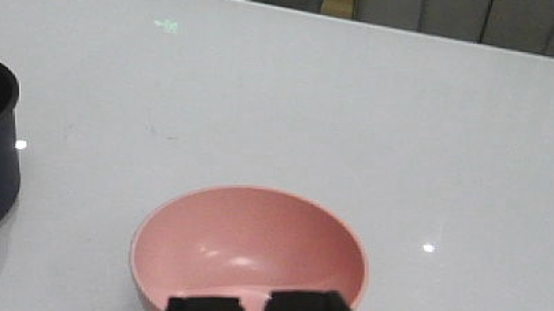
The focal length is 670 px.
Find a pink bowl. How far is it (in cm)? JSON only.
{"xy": [235, 241], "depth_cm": 45.3}
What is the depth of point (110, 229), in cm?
48.7
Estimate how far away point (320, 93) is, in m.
0.70
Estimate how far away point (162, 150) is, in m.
0.58
